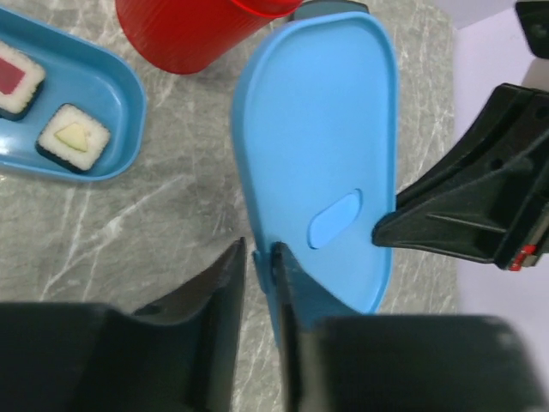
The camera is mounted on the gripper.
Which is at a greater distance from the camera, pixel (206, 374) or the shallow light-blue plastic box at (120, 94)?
The farther one is the shallow light-blue plastic box at (120, 94).
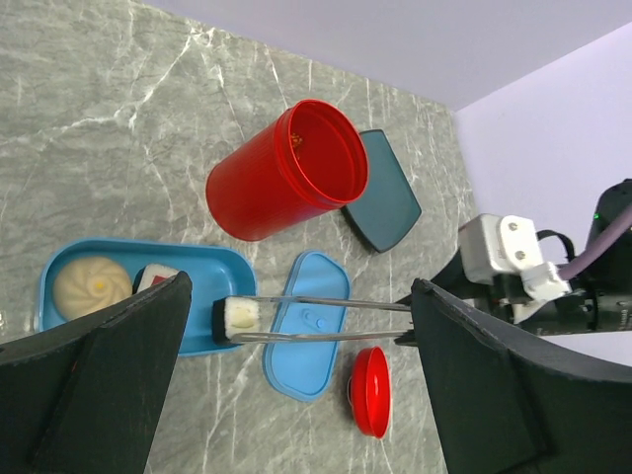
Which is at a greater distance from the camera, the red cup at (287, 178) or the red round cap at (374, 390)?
The farther one is the red round cap.
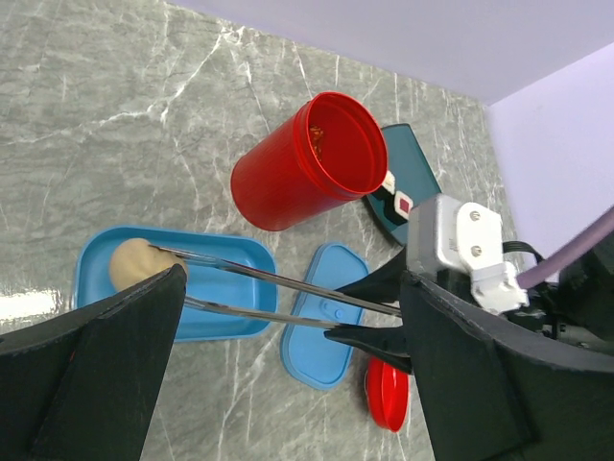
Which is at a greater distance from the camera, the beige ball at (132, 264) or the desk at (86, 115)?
The farther one is the desk.
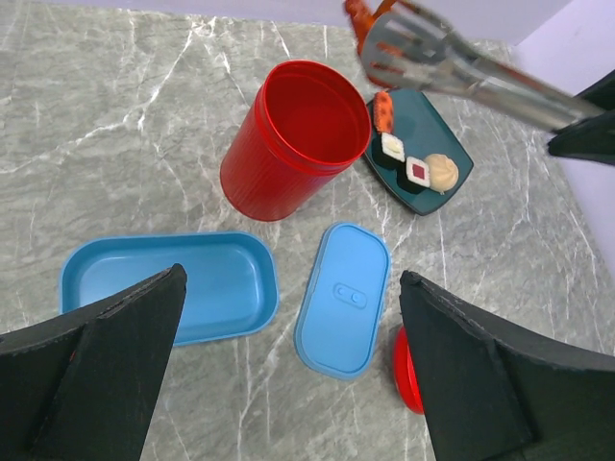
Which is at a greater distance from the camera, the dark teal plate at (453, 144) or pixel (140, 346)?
The farther one is the dark teal plate at (453, 144).
